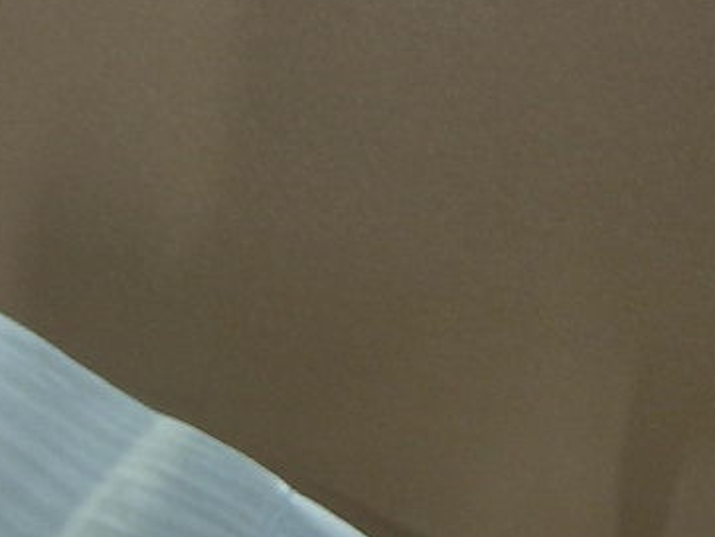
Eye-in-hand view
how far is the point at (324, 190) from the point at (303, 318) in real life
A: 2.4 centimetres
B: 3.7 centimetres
A
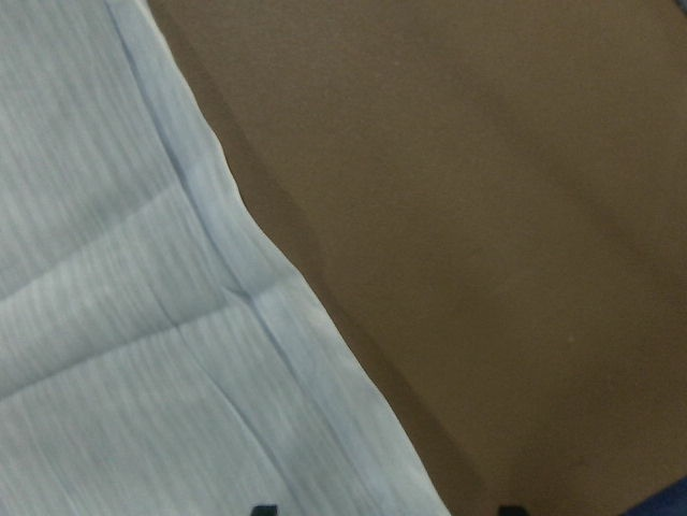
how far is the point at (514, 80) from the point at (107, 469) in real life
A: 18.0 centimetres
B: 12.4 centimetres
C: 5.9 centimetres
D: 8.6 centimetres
A
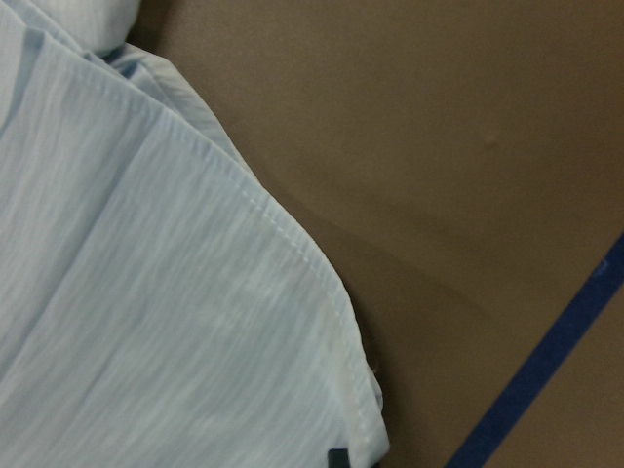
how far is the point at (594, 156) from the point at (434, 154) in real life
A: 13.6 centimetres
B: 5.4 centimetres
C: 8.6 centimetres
B
